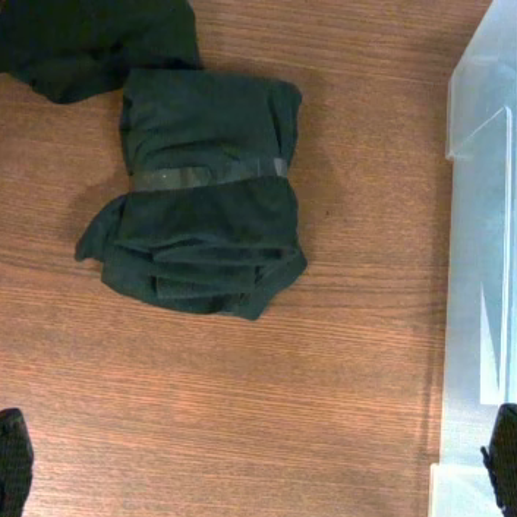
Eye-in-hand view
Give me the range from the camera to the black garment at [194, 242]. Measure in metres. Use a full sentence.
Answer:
The camera sees the black garment at [194, 242] at a depth of 0.288 m.
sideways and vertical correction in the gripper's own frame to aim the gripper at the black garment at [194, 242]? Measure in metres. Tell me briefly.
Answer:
It's 0.043 m to the left and 0.042 m down.
